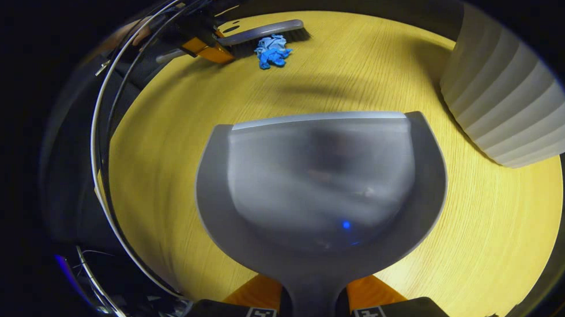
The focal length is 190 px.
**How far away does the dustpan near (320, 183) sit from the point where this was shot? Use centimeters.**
It's roughly 13.7 cm from the lens.

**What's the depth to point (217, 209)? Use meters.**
It's 0.129 m away.

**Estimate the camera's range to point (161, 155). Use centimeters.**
The camera is 23.4 cm from point (161, 155).

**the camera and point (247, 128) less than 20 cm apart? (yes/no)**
Yes.

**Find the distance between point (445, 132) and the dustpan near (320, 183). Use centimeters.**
I get 15.6 cm.

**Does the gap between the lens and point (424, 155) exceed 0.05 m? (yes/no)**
Yes.

